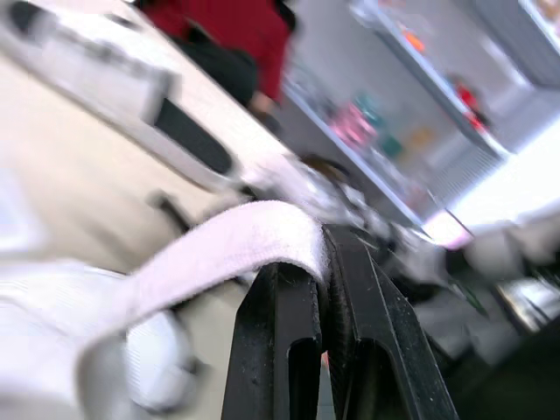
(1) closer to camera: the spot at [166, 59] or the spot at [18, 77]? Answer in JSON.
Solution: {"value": "spot at [18, 77]"}
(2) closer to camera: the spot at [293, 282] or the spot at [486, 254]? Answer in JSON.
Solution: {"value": "spot at [293, 282]"}
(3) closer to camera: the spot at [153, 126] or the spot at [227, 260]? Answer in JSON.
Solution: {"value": "spot at [227, 260]"}
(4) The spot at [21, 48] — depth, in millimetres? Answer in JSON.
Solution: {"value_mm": 300}
